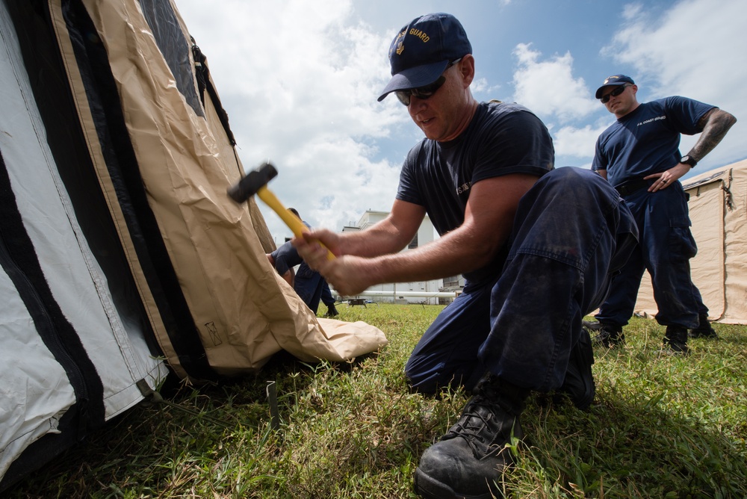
**longest dimension the black sunglasses seen at (423, 89)
Roughly is fine. Reply in plain English.**
Tip to tip, the black sunglasses seen at (423, 89) measures about 17 centimetres.

